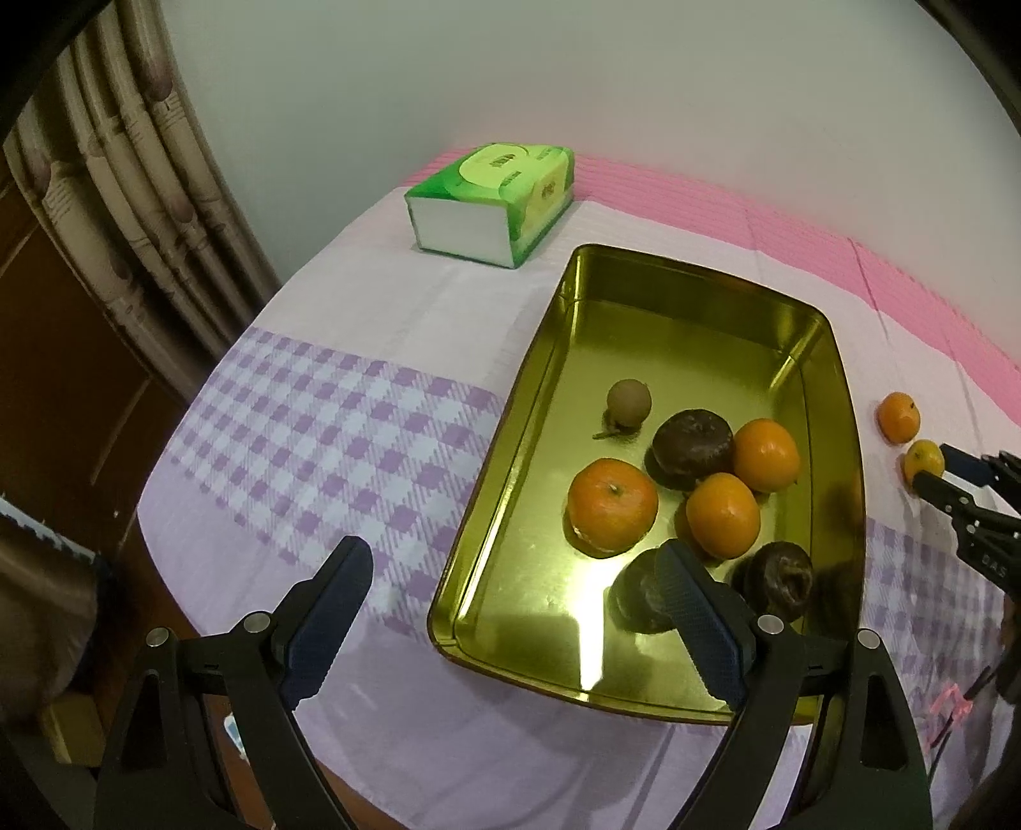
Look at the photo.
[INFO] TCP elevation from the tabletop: 5.3 cm.
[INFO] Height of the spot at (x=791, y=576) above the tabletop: 2.9 cm.
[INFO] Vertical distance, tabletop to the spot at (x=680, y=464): 2.1 cm.
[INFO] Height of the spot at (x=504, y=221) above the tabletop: 4.1 cm.
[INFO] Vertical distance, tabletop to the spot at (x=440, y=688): 0.0 cm.
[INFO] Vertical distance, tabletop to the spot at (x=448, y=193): 5.8 cm.
